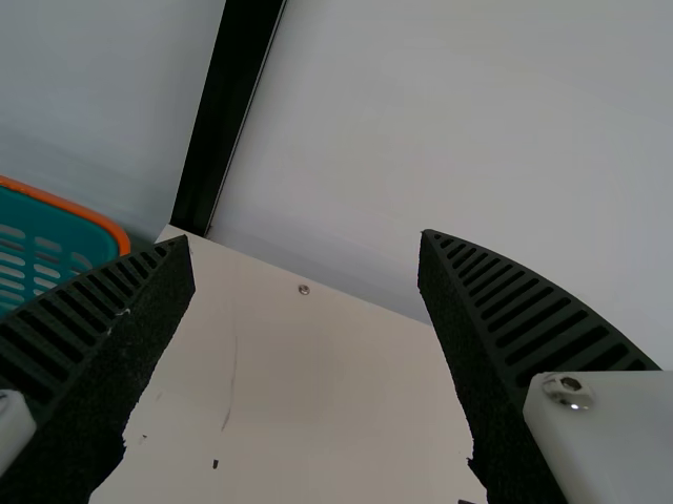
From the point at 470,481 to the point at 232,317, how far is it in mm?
300

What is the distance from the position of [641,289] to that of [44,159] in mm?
751

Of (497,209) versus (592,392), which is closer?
(592,392)

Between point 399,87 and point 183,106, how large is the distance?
21.6 cm

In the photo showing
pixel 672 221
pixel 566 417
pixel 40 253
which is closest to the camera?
pixel 566 417

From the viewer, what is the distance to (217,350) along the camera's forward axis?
1.297 feet

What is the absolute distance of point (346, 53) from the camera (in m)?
0.38

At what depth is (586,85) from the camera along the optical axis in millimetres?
390

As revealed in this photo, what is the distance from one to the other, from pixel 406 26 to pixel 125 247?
12.96 inches

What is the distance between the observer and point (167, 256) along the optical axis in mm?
116

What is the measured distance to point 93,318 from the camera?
0.09 m

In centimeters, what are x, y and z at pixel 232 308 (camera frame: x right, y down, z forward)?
(-10.9, 6.6, 43.2)

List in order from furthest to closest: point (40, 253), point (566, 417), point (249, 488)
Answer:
1. point (40, 253)
2. point (249, 488)
3. point (566, 417)

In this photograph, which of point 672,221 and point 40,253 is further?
point 672,221

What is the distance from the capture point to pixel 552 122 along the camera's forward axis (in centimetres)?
41.3

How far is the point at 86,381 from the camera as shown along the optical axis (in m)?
0.08

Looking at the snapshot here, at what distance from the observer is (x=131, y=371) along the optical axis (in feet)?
0.32

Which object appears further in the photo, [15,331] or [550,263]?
[550,263]

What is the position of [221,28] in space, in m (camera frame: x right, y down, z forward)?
(-0.098, -0.184, 0.345)

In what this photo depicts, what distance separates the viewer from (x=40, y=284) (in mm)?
395

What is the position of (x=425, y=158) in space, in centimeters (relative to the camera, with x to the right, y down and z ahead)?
(9.6, -9.4, 44.3)

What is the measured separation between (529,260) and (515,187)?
11.3cm

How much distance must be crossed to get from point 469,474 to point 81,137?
21.57 inches
